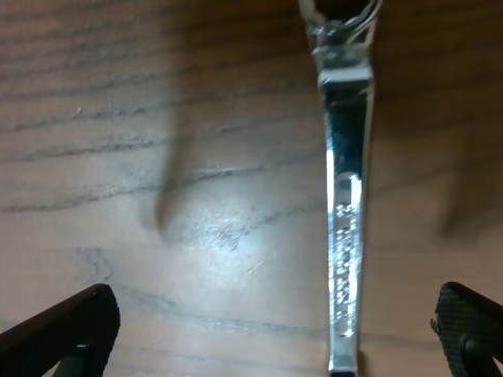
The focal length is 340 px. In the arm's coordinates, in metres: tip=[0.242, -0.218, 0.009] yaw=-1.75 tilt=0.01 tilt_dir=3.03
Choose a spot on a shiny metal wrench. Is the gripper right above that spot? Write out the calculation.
Shiny metal wrench: pixel (340, 37)
Spot straight below the gripper: (270, 261)
Error right in the image: about 0.016 m
Error up in the image: about 0.070 m
Image right, in the arm's axes = (cos(yaw), sin(yaw)) = (cos(-1.75), sin(-1.75)) = (-0.178, -0.984)
Image up, in the arm's axes = (-sin(yaw), cos(yaw)) = (0.984, -0.178)
Move = error right * image right + error up * image up = 0.016 * (-0.178, -0.984) + 0.070 * (0.984, -0.178) = (0.066, -0.028) m
New position = tip + move = (0.242, -0.218) + (0.066, -0.028) = (0.308, -0.246) m
Distance to move = sqrt(0.066^2 + (-0.028)^2) = 0.072 m
Lined up (within 0.02 m)? 0.072 >= 0.02, so no
